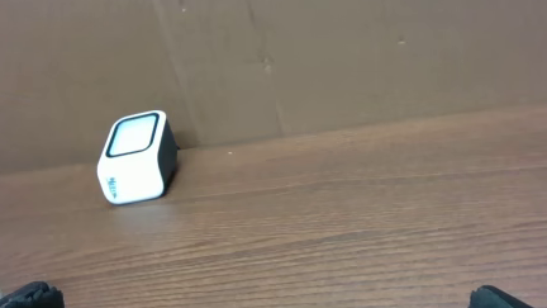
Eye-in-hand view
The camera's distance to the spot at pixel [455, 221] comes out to 385 mm.
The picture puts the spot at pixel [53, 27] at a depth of 665 mm.
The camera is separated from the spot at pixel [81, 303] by 402 mm.
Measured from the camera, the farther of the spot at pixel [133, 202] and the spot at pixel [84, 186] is the spot at pixel [84, 186].
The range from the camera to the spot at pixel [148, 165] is 549 mm.
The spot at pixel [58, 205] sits 624 mm from the camera.
